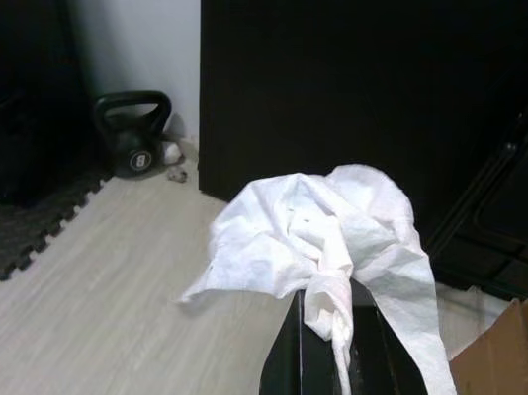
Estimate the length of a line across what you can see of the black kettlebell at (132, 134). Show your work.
Physical span ≈ 23.3 cm
Edges: (132, 91), (132, 176)
Span in pixels = 176 - 91 = 85 px
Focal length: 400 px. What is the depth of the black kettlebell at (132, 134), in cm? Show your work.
Distance = focal length × physical span / span in pixels = 400 × 23.3 / 85 = 109.6 cm
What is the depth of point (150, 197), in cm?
110.5
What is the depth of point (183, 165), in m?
1.196
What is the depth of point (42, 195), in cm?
100.5
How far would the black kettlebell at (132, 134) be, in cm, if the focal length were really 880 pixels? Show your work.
Distance = focal length × physical span / span in pixels = 880 × 23.3 / 85 = 241.2 cm
